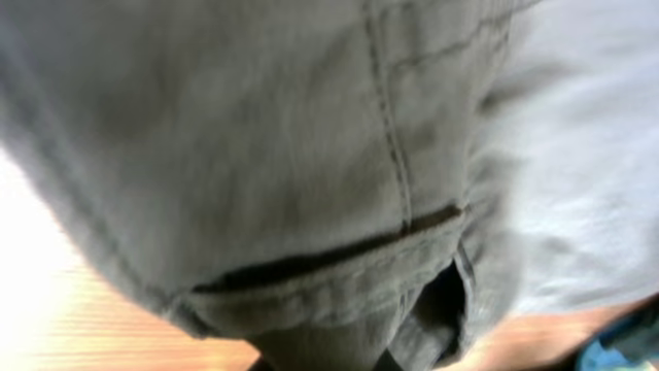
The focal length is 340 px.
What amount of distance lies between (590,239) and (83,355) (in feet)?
1.288

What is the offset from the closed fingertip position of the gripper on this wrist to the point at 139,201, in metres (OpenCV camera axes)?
(-0.070, -0.028, 0.028)

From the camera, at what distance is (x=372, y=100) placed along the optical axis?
0.146 meters

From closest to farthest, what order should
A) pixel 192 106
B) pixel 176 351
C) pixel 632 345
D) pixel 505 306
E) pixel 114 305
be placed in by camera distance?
pixel 192 106 < pixel 114 305 < pixel 176 351 < pixel 505 306 < pixel 632 345

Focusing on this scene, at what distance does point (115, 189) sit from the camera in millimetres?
120

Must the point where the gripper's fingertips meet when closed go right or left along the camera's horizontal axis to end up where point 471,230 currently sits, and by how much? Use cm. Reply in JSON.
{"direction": "right", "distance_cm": 11.4}

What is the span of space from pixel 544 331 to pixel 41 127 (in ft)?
1.649

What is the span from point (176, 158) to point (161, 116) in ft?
0.051

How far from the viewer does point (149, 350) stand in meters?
0.202

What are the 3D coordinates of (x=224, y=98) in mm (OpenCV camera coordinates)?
(-38, -32, 122)

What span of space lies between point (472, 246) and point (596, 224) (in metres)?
0.120

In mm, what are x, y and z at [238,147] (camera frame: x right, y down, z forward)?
(-35, -15, 127)

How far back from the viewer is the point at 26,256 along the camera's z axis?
5.44 inches

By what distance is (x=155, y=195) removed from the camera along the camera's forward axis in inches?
4.87

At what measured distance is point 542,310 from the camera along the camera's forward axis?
1.159 feet

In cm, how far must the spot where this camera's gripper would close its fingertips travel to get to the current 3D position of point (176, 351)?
16.5

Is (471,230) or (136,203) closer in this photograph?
(136,203)

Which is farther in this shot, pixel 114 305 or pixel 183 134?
pixel 114 305

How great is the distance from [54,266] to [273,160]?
0.111 metres

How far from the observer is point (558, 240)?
0.949 feet

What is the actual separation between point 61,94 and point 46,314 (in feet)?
0.397

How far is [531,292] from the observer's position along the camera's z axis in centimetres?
31.5

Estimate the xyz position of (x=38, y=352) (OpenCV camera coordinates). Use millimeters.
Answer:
(-153, 88, 175)

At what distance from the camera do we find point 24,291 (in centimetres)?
14.9

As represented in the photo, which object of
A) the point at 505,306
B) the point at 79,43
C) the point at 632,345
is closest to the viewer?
the point at 79,43

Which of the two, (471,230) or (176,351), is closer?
(176,351)

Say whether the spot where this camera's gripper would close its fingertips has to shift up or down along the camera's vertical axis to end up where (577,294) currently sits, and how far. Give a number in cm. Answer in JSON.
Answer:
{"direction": "down", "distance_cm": 8.0}
